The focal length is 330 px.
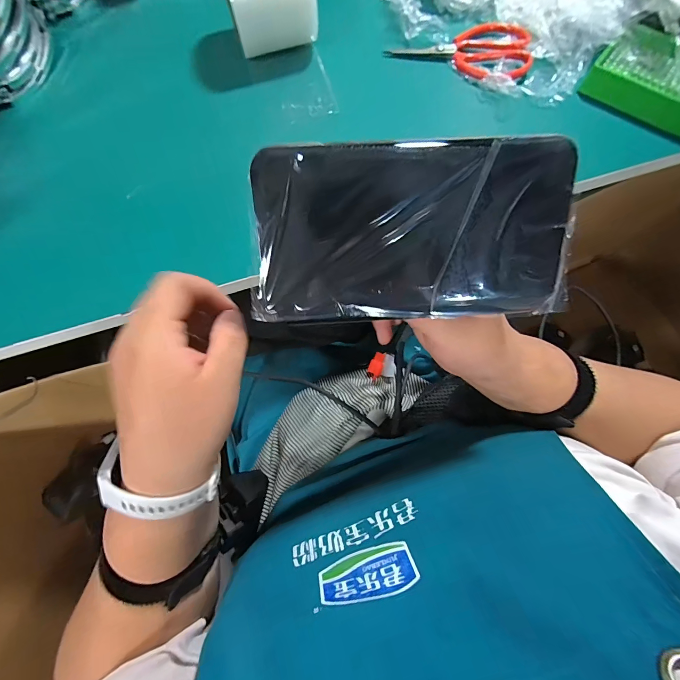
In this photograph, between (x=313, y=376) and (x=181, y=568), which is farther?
(x=313, y=376)

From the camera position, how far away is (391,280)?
0.598 feet

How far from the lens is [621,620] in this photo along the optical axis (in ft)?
0.472

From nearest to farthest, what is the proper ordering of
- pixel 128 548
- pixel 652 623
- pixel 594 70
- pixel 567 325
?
pixel 652 623 < pixel 128 548 < pixel 594 70 < pixel 567 325

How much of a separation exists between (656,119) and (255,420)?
23.97 inches

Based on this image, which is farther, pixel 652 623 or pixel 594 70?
pixel 594 70

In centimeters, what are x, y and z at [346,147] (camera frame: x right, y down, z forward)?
(0.3, -9.1, 15.5)

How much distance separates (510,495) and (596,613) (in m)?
0.067

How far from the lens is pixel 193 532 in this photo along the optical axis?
0.741ft

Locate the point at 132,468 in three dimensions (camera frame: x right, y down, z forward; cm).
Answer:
(-11.5, 7.1, 18.2)

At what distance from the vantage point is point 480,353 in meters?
0.213

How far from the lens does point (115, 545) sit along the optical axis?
0.677ft

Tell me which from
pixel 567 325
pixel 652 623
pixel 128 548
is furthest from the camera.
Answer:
pixel 567 325

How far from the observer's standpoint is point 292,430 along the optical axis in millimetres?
407

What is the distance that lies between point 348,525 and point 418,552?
5.5 cm

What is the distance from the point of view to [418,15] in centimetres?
39.7

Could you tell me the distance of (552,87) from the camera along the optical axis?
0.380 metres

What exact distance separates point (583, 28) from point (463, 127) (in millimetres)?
154

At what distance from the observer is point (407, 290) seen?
18.3 cm

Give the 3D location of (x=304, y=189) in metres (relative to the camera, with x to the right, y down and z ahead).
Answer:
(-0.017, -0.074, 0.161)

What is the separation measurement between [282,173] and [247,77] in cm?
37.2

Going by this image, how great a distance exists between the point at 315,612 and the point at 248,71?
552mm

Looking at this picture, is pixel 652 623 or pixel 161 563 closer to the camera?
pixel 652 623
